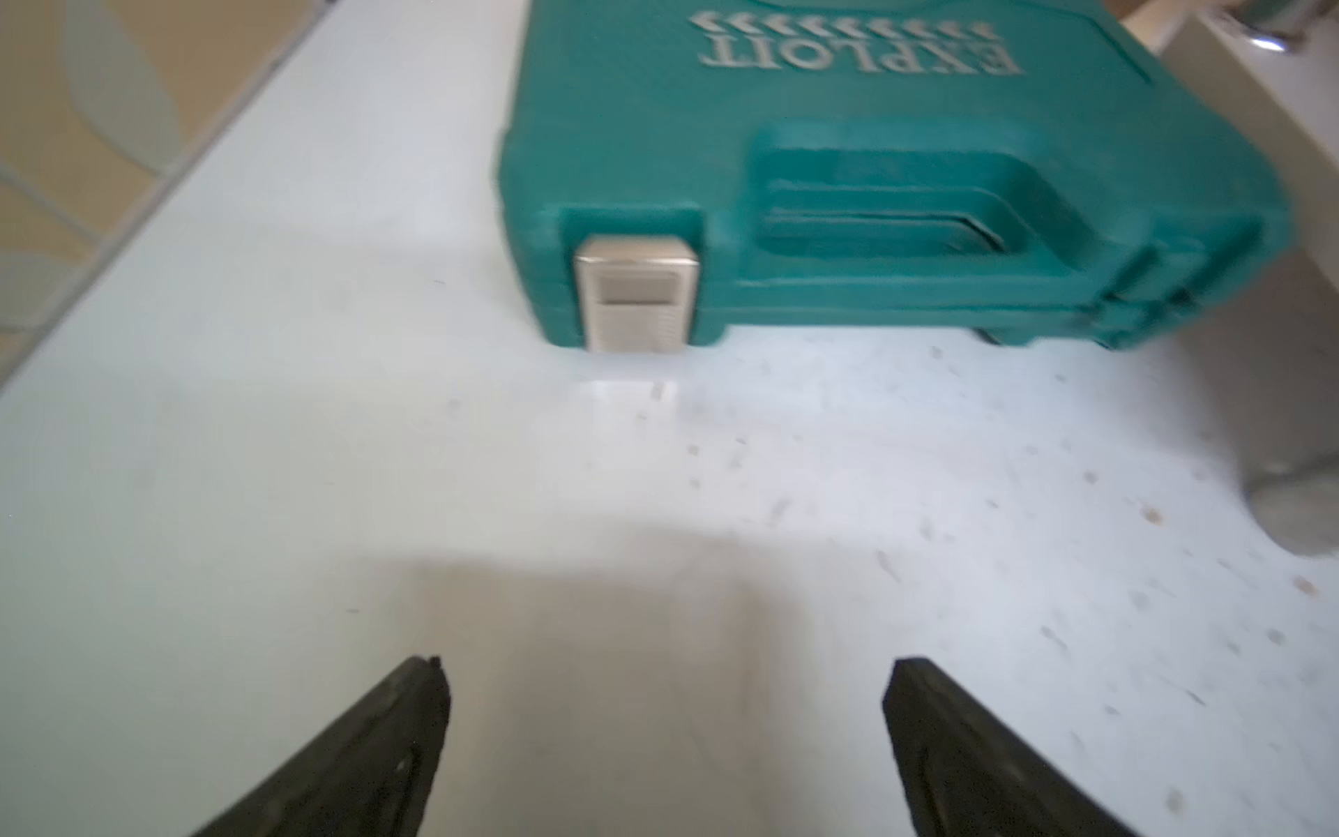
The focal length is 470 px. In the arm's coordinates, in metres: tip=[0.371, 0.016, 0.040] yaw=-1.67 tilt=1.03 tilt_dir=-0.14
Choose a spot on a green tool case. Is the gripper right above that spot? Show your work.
Green tool case: at (839, 161)
Going straight down, the gripper lands at: (658, 691)
Offset right in the picture ≈ 0.054 m
Offset up in the picture ≈ 0.137 m
Picture right, in the arm's axes = (cos(yaw), sin(yaw)) = (cos(-1.67), sin(-1.67)) = (-0.099, -0.995)
Picture up, in the arm's axes = (-sin(yaw), cos(yaw)) = (0.995, -0.099)
Move = offset right * picture right + offset up * picture up = 0.054 * (-0.099, -0.995) + 0.137 * (0.995, -0.099) = (0.131, -0.067) m
Target = tip + move = (0.371, 0.016) + (0.131, -0.067) = (0.502, -0.051) m
Length of the move = sqrt(0.131^2 + (-0.067)^2) = 0.147 m
Lined up (within 0.02 m)? 0.147 >= 0.02, so no
